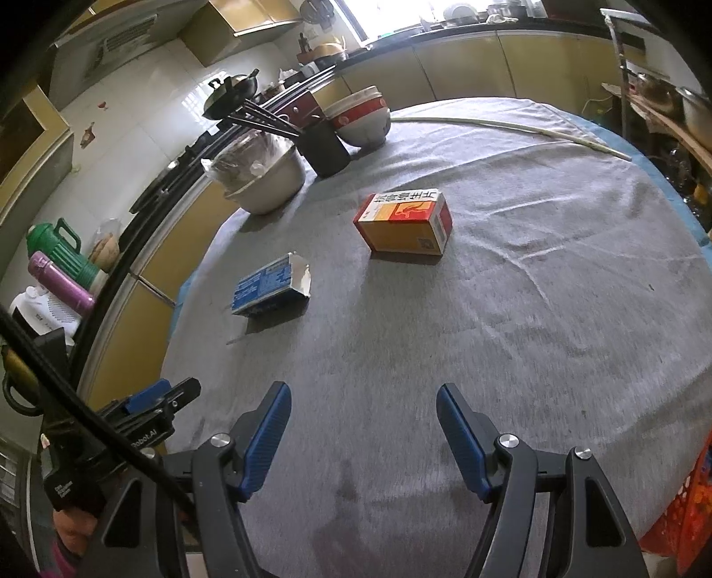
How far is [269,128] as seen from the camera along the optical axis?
15.43 inches

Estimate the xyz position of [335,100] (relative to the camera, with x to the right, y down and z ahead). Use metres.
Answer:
(-0.126, -1.065, 1.054)

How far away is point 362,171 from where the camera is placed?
0.415m

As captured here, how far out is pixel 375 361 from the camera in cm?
22.5

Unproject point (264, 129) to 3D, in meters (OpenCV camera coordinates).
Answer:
(-0.172, -0.333, 0.390)

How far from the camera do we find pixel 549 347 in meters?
0.163

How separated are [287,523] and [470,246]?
0.302 m

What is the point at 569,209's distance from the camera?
0.205 metres

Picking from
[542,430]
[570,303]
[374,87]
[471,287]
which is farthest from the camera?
[374,87]

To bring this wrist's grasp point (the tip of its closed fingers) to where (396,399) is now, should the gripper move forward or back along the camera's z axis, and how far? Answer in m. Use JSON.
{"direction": "forward", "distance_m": 0.070}

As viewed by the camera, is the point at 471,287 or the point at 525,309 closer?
the point at 525,309

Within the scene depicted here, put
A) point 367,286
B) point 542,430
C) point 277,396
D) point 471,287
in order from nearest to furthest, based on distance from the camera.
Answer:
point 277,396 → point 542,430 → point 471,287 → point 367,286

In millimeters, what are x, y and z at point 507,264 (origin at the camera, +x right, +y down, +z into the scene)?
(129, -43, 212)

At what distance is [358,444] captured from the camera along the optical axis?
0.193 m

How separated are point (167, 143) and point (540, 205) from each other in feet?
4.843

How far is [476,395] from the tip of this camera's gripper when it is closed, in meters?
0.094

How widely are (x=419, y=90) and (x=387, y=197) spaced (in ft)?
4.315

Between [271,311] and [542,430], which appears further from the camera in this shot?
[271,311]

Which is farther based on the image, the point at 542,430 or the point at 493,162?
the point at 493,162

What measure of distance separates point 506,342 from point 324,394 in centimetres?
15.6

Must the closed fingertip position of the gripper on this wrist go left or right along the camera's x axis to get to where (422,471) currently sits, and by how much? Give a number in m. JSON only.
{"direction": "right", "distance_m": 0.041}

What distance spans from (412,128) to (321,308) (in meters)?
0.422

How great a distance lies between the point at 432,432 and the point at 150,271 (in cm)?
68.4

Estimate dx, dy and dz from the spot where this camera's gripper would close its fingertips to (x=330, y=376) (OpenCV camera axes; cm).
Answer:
(-2.8, 1.9, 10.9)

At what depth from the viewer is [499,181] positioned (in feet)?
0.878

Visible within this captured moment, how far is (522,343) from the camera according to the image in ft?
0.575

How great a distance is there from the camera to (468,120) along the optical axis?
37.3 centimetres
